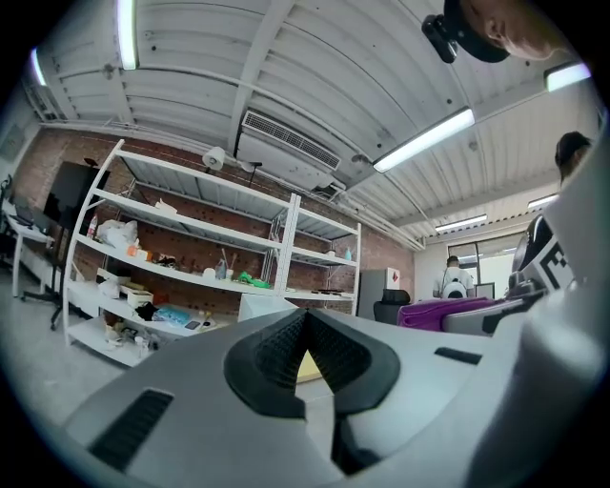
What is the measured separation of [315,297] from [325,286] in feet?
3.027

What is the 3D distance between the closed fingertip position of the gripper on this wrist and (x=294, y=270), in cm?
197.5

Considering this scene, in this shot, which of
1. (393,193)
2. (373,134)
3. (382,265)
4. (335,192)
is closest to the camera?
(373,134)

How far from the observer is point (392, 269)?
7.497 ft

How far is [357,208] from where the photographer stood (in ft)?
8.379

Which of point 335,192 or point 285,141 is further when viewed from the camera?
point 335,192

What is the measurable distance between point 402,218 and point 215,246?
4019mm

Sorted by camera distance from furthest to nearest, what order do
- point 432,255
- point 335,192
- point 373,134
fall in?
point 432,255
point 335,192
point 373,134

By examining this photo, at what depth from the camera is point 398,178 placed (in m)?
2.059

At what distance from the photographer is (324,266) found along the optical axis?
88.53 inches

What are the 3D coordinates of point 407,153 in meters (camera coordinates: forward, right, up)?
(1.238, 1.125, 0.954)

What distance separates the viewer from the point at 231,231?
109.6 centimetres

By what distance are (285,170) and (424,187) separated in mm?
2454

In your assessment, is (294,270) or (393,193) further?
(393,193)

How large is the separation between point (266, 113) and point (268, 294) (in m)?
2.001

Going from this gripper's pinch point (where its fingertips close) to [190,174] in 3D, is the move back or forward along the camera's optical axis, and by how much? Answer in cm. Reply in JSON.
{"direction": "forward", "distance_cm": 87.6}

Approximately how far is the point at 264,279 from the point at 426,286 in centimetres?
512.6

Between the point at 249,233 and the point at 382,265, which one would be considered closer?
the point at 249,233

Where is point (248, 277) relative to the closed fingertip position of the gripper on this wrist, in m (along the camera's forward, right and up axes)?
(1.077, -0.502, -0.272)

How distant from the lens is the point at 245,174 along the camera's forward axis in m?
1.898

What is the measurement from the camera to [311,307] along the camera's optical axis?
2.078 meters

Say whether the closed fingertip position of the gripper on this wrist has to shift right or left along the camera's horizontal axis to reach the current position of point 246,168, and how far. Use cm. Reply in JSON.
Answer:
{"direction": "left", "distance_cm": 64.2}

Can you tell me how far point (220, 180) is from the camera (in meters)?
1.109

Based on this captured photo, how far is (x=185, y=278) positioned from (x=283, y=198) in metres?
1.686

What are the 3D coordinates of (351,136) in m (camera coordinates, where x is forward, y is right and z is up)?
(1.554, 0.590, 1.328)

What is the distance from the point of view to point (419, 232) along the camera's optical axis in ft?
12.470

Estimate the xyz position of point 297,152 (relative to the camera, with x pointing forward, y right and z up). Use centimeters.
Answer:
(166.3, -9.0, 113.3)
